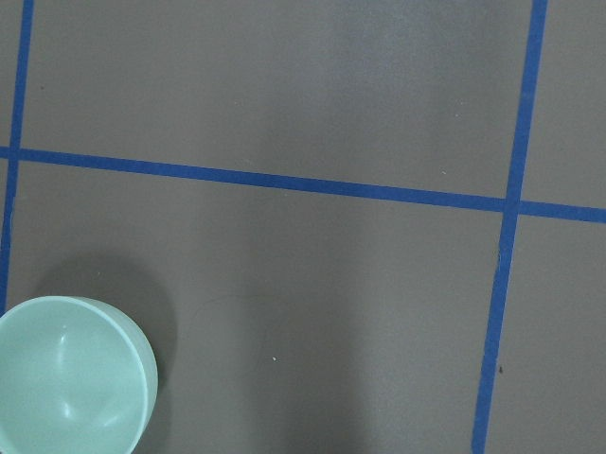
[request] Could you work out the distance between the surface at (215, 315) and the surface at (504, 76)?
[reply] The distance is about 281 mm.
[request] Could you work out the distance between the surface at (179, 257) and the surface at (585, 281)?
[reply] The distance is about 303 mm.
[request] Could you work out the distance between the surface at (8, 18) and the surface at (358, 429)?
[reply] The distance is about 443 mm.
